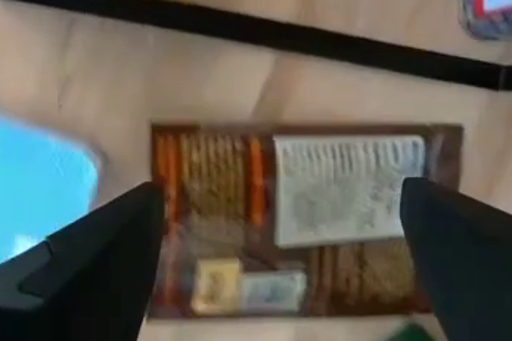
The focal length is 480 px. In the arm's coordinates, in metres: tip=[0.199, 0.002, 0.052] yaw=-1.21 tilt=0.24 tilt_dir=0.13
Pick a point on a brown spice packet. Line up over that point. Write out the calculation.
Brown spice packet: at (301, 213)
Going straight down, the gripper lands at: (261, 149)
Offset right in the picture ≈ 0.015 m
Offset up in the picture ≈ -0.024 m
Picture right, in the arm's axes = (cos(yaw), sin(yaw)) = (cos(-1.21), sin(-1.21)) = (0.353, -0.936)
Picture up, in the arm's axes = (-sin(yaw), cos(yaw)) = (0.936, 0.353)
Move = offset right · picture right + offset up · picture up = 0.015 · (0.353, -0.936) + (-0.024) · (0.936, 0.353) = (-0.017, -0.023) m
Target = tip + move = (0.199, 0.002) + (-0.017, -0.023) = (0.182, -0.021) m
Length of the move = √((-0.017)² + (-0.023)²) = 0.029 m
Lined up to begin with (within 0.02 m)? 0.029 ≥ 0.02, so no
